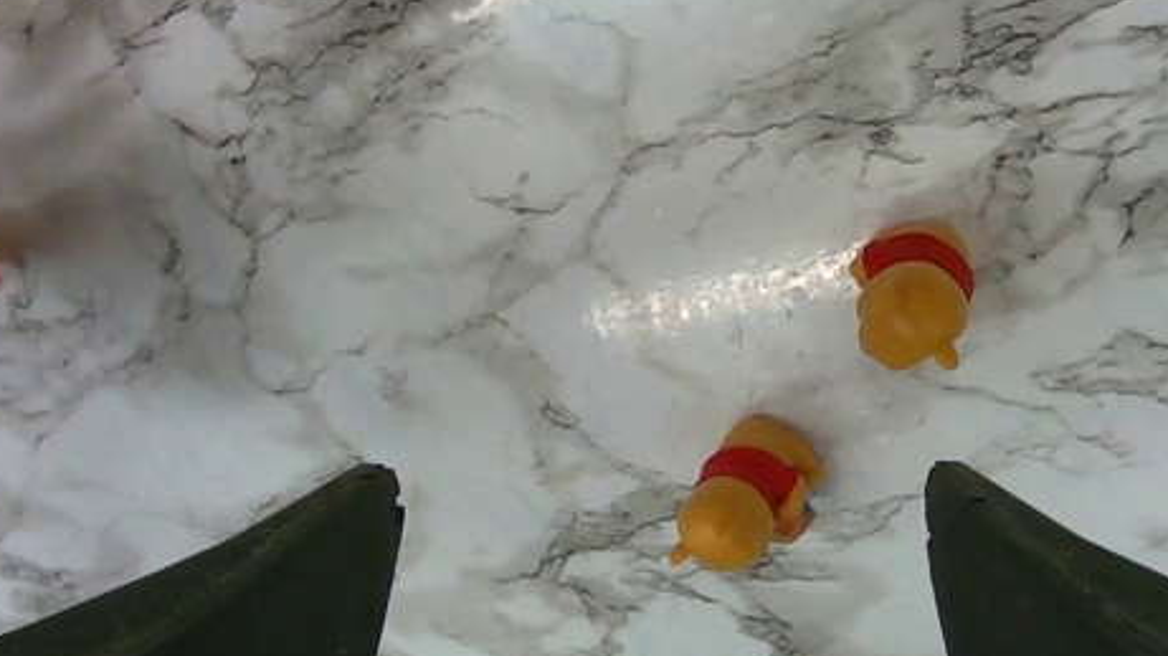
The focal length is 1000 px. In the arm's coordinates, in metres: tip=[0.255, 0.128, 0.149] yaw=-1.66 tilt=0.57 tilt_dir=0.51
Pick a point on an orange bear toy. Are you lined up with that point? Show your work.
Orange bear toy: pixel (913, 272)
Spot straight below the gripper: (847, 237)
Offset right in the picture: about 0.023 m
Offset up in the picture: about 0.005 m, after correcting for the viewing angle (in raw pixels, the point is below the landing spot)
Picture right, in the arm's axes = (cos(yaw), sin(yaw)) = (cos(-1.66), sin(-1.66)) = (-0.089, -0.996)
Picture up, in the arm's axes = (-sin(yaw), cos(yaw)) = (0.996, -0.089)
Move = offset right * picture right + offset up * picture up = 0.023 * (-0.089, -0.996) + 0.005 * (0.996, -0.089) = (0.003, -0.023) m
New position = tip + move = (0.255, 0.128) + (0.003, -0.023) = (0.258, 0.105) m
Length of the move = sqrt(0.003^2 + (-0.023)^2) = 0.023 m
Lined up (within 0.02 m)? 0.023 >= 0.02, so no
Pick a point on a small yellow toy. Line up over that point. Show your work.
Small yellow toy: pixel (751, 500)
Spot straight below the gripper: (847, 237)
Offset right in the picture: about -0.015 m
Offset up in the picture: about -0.065 m
Picture right, in the arm's axes = (cos(yaw), sin(yaw)) = (cos(-1.66), sin(-1.66)) = (-0.089, -0.996)
Picture up, in the arm's axes = (-sin(yaw), cos(yaw)) = (0.996, -0.089)
Move = offset right * picture right + offset up * picture up = -0.015 * (-0.089, -0.996) + (-0.065) * (0.996, -0.089) = (-0.063, 0.021) m
New position = tip + move = (0.255, 0.128) + (-0.063, 0.021) = (0.192, 0.149) m
Length of the move = sqrt((-0.063)^2 + 0.021^2) = 0.066 m
Lined up to begin with (within 0.02 m)? 0.066 >= 0.02, so no
